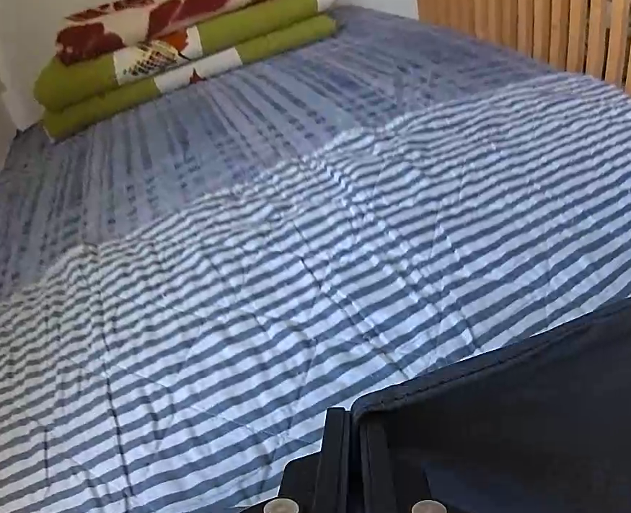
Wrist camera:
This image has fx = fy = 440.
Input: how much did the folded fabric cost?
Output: can't tell from the photo
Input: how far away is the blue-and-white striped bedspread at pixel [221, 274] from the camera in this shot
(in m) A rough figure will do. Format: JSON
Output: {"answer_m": 0.58}
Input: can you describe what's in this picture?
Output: a gripper holds something dark over a bed with striped bedding, with some folded green, white and red patterned fabric stacked at the far end.
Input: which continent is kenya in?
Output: africa
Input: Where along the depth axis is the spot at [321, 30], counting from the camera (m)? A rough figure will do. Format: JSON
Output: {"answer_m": 1.26}
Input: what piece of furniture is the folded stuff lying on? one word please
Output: bed
